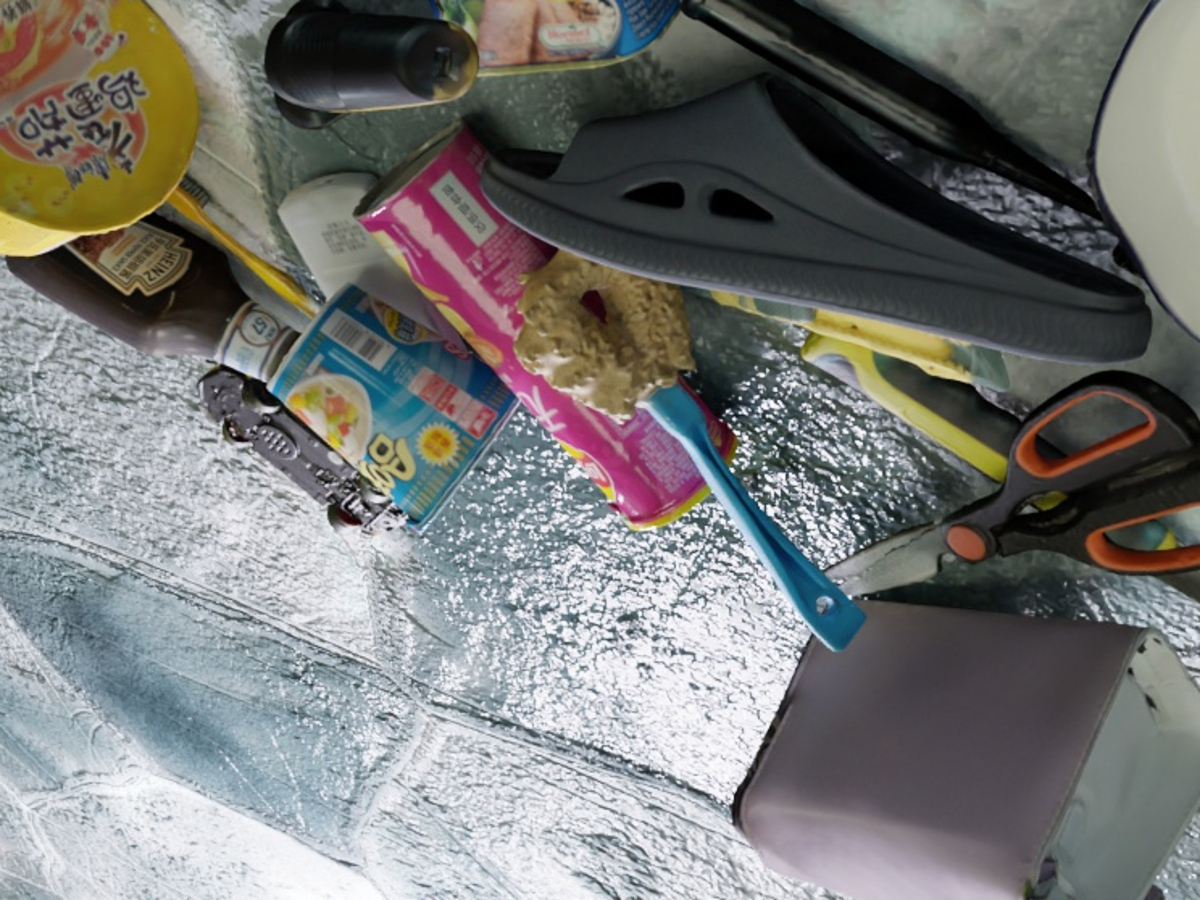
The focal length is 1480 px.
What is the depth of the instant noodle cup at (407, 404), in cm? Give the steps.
Edges: (305, 331), (474, 465)
True span across the view ≈ 11.1 cm
Span in pixels = √((474 − 305)² + (465 − 331)²) = 216 px
Distance from the camera = focal length × true span ÷ span in pixels = 1480 × 11.1 ÷ 216 = 76.1 cm
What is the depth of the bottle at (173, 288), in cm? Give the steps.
Edges: (15, 258), (265, 382)
True span across the view ≈ 15.8 cm
Span in pixels = √((265 − 15)² + (382 − 258)²) = 279 px
Distance from the camera = focal length × true span ÷ span in pixels = 1480 × 15.8 ÷ 279 = 83.8 cm
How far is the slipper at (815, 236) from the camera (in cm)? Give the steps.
Edges: (480, 172), (1150, 312)
True span across the view ≈ 26.9 cm
Span in pixels = √((1150 − 480)² + (312 − 172)²) = 684 px
Distance from the camera = focal length × true span ÷ span in pixels = 1480 × 26.9 ÷ 684 = 58.2 cm
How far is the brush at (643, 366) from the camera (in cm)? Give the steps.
Edges: (521, 297), (864, 617)
True span across the view ≈ 21.8 cm
Span in pixels = √((864 − 521)² + (617 − 297)²) = 469 px
Distance from the camera = focal length × true span ÷ span in pixels = 1480 × 21.8 ÷ 469 = 68.8 cm
